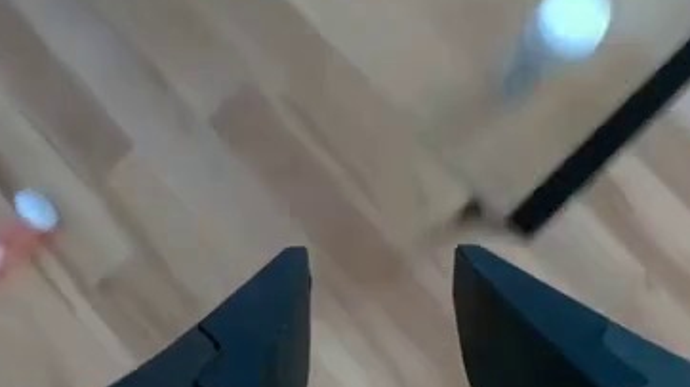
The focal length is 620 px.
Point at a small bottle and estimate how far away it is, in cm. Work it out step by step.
Location: (568, 23)
Edges: (529, 25), (586, 58)
Span in pixels = sqrt((586 - 529)^2 + (58 - 25)^2) = 66 px
Physical span: about 1.8 cm
Depth = focal length * physical span / span in pixels = 620 * 1.8 / 66 = 16.9 cm
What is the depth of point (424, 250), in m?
0.379
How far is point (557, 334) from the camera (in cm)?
7.2
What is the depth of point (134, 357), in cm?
38.4
